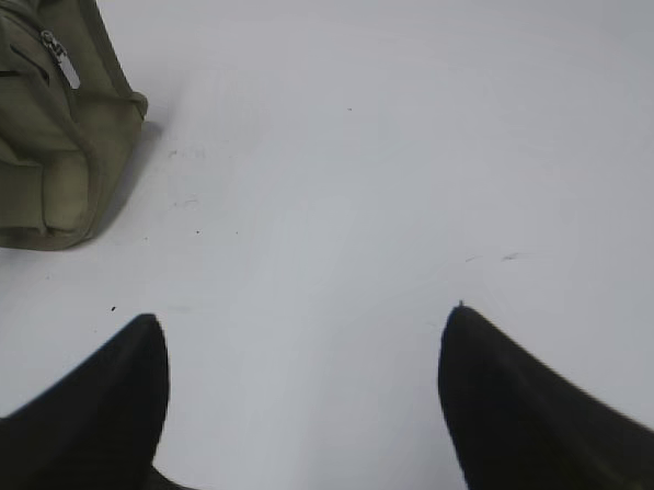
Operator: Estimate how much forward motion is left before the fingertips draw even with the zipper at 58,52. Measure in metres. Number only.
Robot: 0.247
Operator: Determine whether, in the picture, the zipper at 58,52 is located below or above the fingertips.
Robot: above
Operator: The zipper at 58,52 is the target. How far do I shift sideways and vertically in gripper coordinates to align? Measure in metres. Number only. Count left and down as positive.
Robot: [0.142, -0.043]
